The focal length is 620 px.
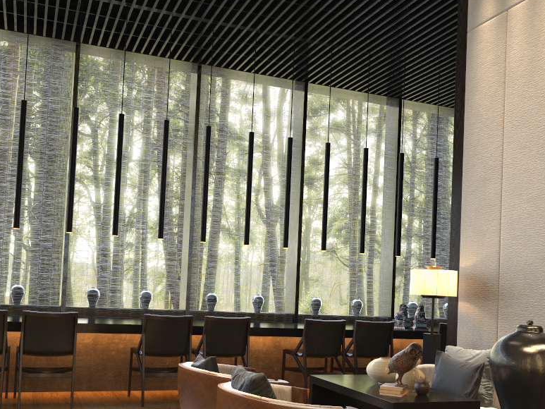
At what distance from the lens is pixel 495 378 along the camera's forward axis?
2531mm

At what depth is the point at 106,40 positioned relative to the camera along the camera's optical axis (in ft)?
25.3

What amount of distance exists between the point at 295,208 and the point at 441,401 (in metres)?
5.26

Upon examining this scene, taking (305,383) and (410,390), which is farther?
(305,383)

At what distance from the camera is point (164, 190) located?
6592 millimetres

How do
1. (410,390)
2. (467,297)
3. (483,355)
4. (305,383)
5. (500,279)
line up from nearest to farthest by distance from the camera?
(410,390)
(483,355)
(500,279)
(467,297)
(305,383)

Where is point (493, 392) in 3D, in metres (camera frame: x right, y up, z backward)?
(1.55, -1.32, -4.31)

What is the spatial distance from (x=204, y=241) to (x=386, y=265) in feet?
10.8

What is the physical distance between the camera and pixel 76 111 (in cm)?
635

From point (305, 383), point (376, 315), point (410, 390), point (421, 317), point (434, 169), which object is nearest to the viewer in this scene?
point (410, 390)

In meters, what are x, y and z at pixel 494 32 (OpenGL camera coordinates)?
(1.79, 1.38, -5.25)

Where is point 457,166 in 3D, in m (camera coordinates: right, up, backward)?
(1.59, 0.32, -5.47)

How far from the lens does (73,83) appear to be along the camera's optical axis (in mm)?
7540

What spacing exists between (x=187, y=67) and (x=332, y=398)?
5.33 metres

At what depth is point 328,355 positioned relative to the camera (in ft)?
20.6

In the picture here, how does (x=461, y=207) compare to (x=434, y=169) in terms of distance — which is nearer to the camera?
(x=461, y=207)

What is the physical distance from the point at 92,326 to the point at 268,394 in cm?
341

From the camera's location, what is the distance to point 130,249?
2035 cm

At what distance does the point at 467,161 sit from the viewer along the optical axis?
5.37 meters

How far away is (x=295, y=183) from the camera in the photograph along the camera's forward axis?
8646 mm

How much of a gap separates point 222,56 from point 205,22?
2.83 feet

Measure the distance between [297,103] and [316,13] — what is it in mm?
2333

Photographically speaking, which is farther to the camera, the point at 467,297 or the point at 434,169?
the point at 434,169
